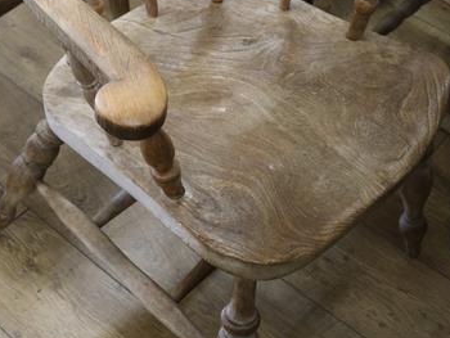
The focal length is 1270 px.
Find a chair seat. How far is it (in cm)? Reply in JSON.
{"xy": [264, 121], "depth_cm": 158.2}
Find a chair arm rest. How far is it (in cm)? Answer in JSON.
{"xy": [88, 37], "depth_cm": 130.7}
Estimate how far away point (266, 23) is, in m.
1.719
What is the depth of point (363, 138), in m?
1.548
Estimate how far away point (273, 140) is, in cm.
155.8
